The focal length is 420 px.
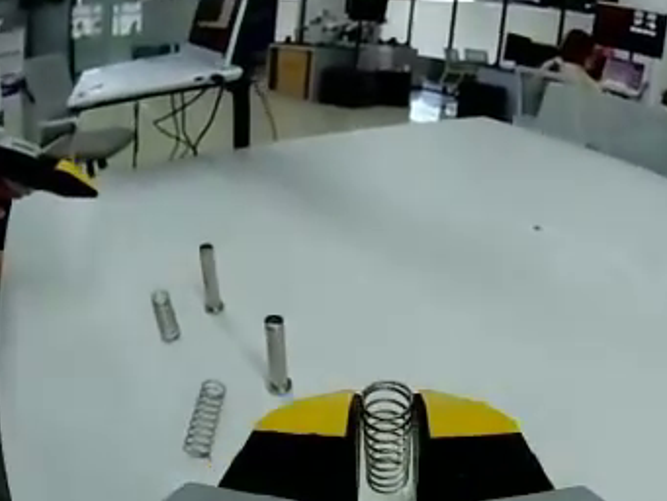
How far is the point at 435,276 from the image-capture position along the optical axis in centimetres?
39.0

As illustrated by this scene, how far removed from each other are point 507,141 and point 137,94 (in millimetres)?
808

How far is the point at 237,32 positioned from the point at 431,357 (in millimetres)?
500

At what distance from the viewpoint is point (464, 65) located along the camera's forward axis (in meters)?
5.253

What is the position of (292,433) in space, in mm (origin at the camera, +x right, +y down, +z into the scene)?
(-10, 42, 88)

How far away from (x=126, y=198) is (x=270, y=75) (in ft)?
18.123

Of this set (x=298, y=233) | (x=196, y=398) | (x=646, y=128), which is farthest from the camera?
(x=646, y=128)

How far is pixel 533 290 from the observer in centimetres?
37.0

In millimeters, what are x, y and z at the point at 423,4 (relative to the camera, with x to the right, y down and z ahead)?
(1307, -3704, 5389)

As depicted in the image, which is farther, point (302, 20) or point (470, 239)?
point (302, 20)

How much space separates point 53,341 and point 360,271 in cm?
28.6

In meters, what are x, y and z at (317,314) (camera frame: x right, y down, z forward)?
(-0.013, 0.052, 0.336)

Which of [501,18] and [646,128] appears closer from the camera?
[646,128]

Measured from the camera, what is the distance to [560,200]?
58.5 centimetres

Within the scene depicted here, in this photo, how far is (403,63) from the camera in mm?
5405

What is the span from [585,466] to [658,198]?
690 mm

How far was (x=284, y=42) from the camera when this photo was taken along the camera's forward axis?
5.297 meters

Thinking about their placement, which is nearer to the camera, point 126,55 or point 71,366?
point 71,366

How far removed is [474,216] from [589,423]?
0.338 meters

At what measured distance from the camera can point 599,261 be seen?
42.0 centimetres

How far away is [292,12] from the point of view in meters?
5.317

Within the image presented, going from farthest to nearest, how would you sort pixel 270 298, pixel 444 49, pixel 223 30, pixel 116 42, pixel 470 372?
pixel 444 49 → pixel 116 42 → pixel 223 30 → pixel 270 298 → pixel 470 372

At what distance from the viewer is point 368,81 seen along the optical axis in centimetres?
508.2
